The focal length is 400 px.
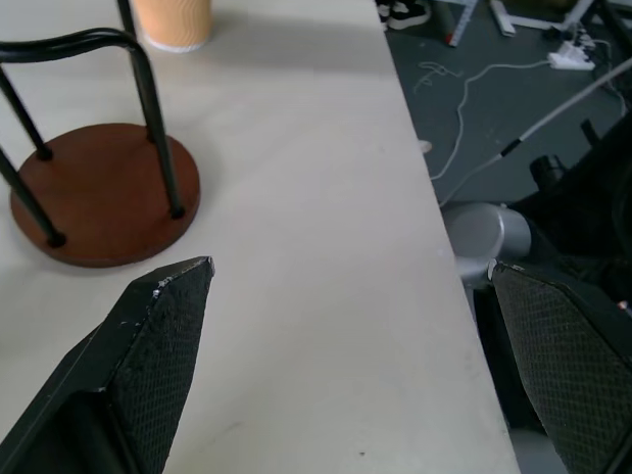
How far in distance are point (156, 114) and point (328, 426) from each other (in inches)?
6.67

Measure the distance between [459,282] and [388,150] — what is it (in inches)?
4.44

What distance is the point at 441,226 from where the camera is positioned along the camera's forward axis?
0.921ft

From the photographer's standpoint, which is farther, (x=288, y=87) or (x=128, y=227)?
(x=288, y=87)

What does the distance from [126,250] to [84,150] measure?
77mm

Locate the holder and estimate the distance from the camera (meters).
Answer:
(105, 194), 0.233 meters

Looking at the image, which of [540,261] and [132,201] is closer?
[132,201]

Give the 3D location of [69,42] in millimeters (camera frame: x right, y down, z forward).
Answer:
(-79, -62, 128)

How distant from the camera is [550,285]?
79mm

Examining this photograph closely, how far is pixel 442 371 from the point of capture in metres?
0.229

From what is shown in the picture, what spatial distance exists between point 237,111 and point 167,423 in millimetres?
260

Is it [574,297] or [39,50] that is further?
[39,50]

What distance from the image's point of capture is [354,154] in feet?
0.981

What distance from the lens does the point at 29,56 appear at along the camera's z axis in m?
0.123

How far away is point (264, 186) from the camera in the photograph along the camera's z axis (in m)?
0.268

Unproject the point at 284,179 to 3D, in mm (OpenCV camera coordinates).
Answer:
(-21, -39, 274)

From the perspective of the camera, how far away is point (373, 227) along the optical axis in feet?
0.881

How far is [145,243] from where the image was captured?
224mm
